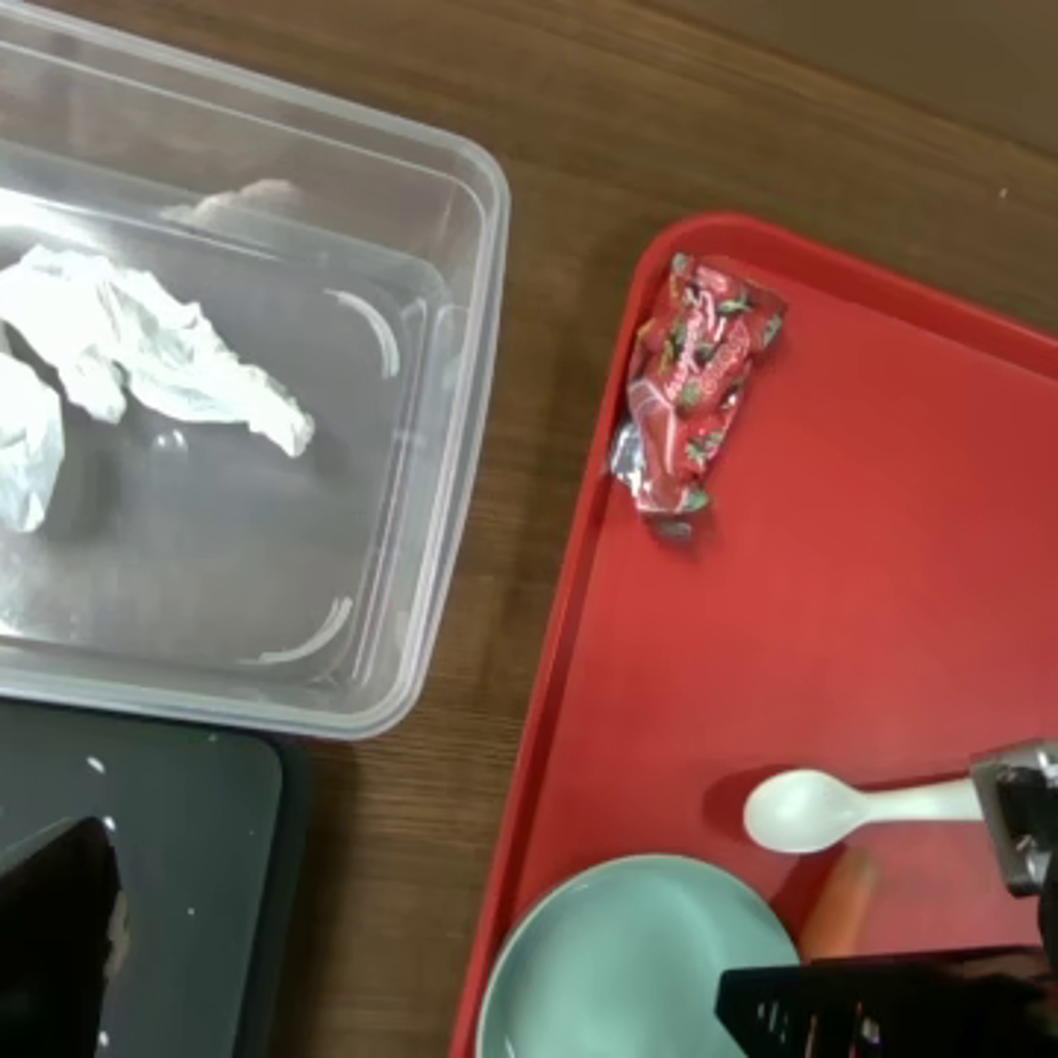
- I want to know how far the pale blue bowl located at 650,924 is from the camera. Use a full sentence.
- As far as I can tell, the pale blue bowl located at 650,924 is 13.8 inches from the camera.
- I want to know how far the red candy wrapper located at 709,333 is from the camera. Use a full sentence.
- The distance from the camera to the red candy wrapper located at 709,333 is 15.9 inches.
- Does the red candy wrapper located at 709,333 stretch wider than 3.7 inches?
- No
